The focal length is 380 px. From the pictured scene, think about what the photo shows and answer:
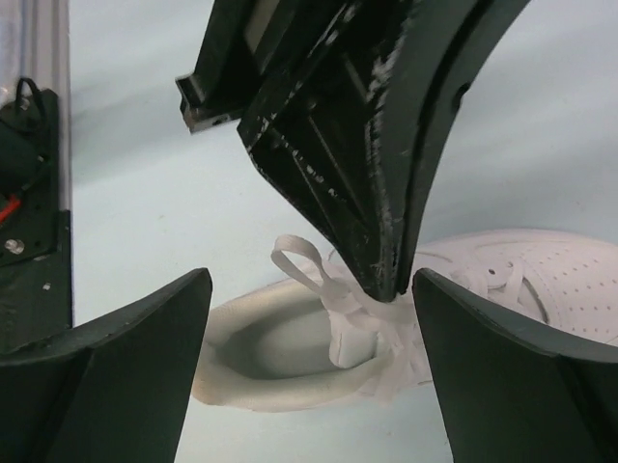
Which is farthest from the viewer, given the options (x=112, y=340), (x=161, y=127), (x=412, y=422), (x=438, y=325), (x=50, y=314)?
(x=161, y=127)

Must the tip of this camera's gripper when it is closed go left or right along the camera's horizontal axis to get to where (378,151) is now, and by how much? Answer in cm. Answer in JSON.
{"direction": "right", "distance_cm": 1.8}

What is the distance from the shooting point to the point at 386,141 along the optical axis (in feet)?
0.324

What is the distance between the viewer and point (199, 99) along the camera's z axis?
4.78 inches

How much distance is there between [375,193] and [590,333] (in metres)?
0.181

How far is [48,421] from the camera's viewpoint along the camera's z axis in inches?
2.40

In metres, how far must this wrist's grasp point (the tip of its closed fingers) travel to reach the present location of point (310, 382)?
0.082

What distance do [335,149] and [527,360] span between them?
76 mm

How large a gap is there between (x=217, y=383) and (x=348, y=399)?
0.068m

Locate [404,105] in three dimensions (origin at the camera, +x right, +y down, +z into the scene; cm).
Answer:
(2.3, -3.2, 9.4)

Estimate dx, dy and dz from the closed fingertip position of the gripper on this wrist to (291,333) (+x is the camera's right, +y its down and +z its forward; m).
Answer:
(-0.014, 0.053, 0.116)

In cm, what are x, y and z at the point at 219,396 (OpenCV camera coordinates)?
(-4.8, 8.4, 19.2)

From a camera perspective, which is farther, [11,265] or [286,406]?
[11,265]

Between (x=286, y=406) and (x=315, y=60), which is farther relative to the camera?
(x=286, y=406)

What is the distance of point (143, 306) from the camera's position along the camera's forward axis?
104 mm

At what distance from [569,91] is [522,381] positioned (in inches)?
13.13

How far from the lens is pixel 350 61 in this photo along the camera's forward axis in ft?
0.292

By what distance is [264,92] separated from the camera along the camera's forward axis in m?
0.113

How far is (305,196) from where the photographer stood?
144 mm

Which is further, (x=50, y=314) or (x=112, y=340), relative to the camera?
(x=50, y=314)

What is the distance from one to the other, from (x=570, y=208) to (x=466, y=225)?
0.253 ft

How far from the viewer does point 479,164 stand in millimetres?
309

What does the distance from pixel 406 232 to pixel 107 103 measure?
40.7 cm

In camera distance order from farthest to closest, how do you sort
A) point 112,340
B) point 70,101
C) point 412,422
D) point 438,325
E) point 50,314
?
1. point 70,101
2. point 50,314
3. point 412,422
4. point 438,325
5. point 112,340

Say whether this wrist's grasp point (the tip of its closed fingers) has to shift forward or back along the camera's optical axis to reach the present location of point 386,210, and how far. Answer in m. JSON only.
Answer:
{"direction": "back", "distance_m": 0.033}

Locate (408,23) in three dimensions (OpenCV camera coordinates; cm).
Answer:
(1.9, -4.1, 7.3)

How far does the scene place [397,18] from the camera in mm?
73
